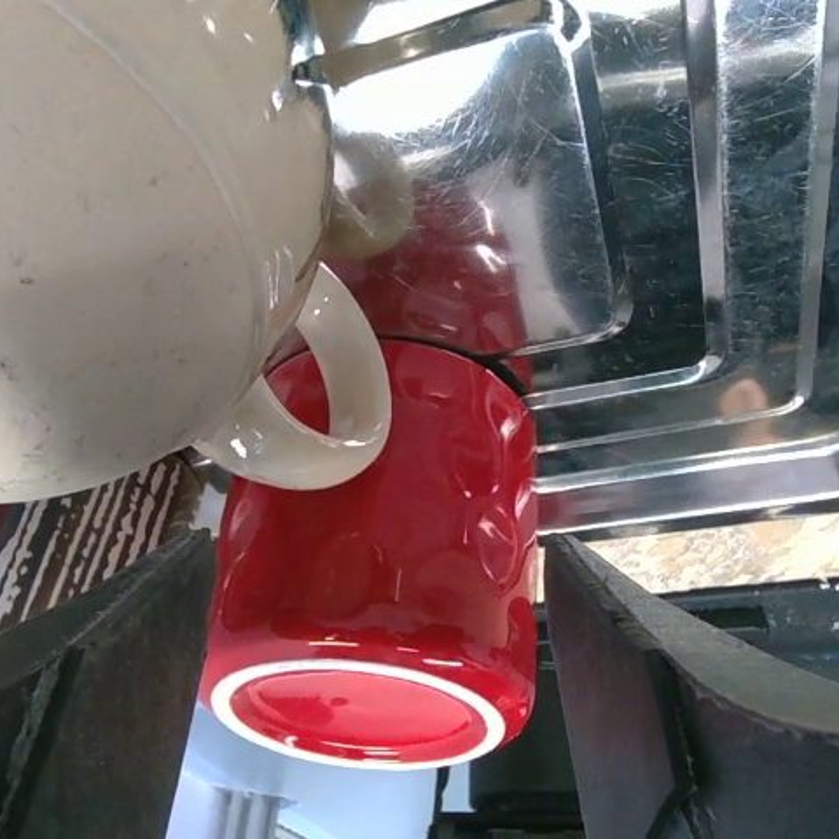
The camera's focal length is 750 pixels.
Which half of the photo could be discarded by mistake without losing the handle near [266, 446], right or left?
right

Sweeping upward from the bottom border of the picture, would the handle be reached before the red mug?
no

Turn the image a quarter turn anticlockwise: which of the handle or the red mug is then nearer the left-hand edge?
the handle

